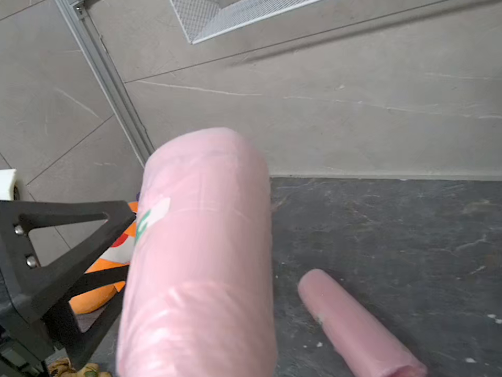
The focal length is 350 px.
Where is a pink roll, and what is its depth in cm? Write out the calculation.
Location: (379, 358)
Edge pixels: (338, 352), (374, 316)
Size in the image = √((374 − 338)² + (352 − 316)²) = 51 px
Physical size ≈ 4.8 cm
Distance = focal length × physical size / size in the image = 350 × 4.8 / 51 = 32.9 cm
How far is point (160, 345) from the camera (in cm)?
7.8
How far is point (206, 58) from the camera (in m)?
0.652
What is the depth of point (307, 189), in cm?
61.4
